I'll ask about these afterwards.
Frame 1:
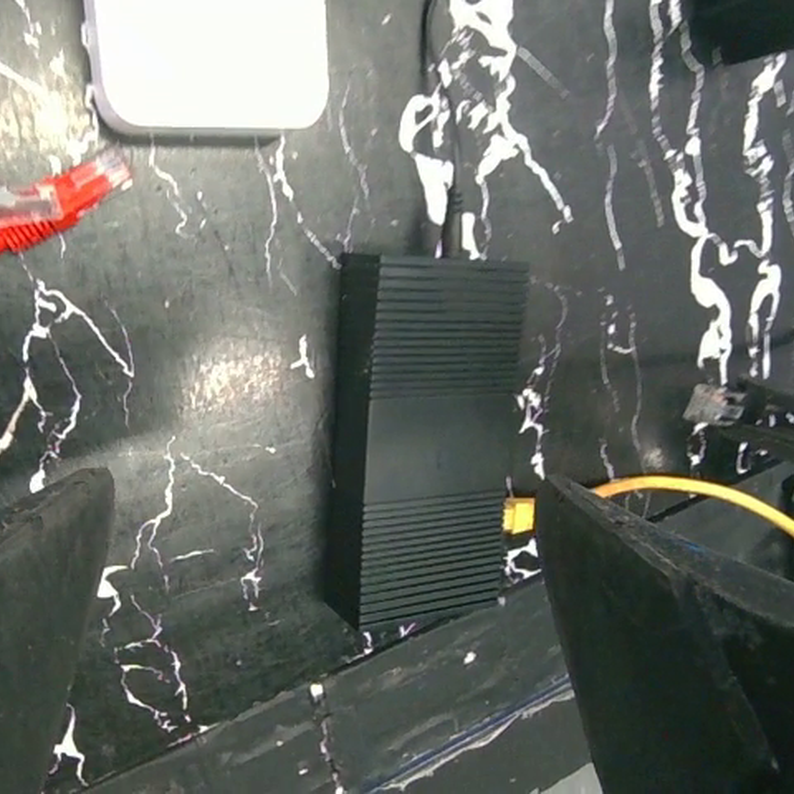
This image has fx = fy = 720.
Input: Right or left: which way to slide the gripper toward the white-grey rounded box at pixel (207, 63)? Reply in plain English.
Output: My answer: left.
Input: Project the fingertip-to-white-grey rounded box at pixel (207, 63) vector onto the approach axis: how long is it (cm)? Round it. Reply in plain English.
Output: Something like 13 cm.
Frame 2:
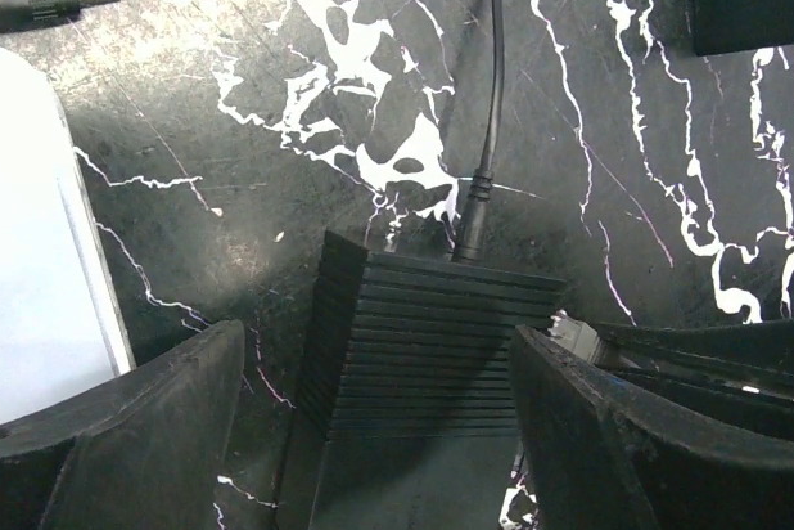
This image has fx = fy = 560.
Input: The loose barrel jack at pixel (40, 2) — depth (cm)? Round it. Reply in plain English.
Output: About 11 cm from the camera.
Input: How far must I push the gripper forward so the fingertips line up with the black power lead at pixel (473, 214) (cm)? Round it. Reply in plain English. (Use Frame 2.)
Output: 4 cm in the pointing direction.
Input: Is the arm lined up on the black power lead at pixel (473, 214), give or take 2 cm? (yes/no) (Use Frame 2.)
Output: No.
